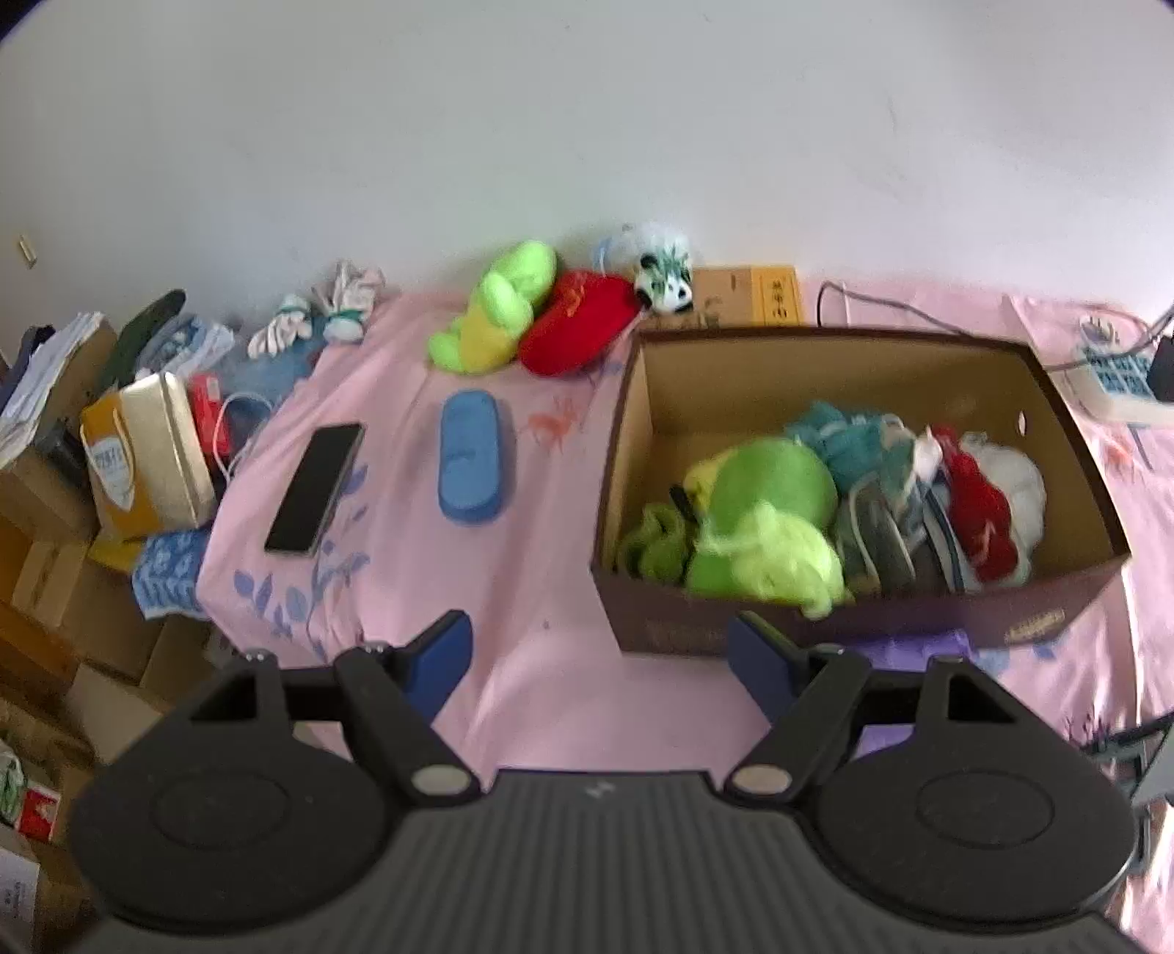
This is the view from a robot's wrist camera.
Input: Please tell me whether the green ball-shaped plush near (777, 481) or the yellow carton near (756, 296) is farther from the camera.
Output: the yellow carton
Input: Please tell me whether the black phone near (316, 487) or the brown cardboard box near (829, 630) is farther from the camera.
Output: the black phone
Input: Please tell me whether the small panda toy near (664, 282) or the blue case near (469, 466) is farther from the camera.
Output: the small panda toy
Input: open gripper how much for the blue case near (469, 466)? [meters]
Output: 0.056 meters
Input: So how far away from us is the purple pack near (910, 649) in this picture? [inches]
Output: 9.8 inches
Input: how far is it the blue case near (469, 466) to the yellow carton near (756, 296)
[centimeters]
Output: 35.5 centimeters
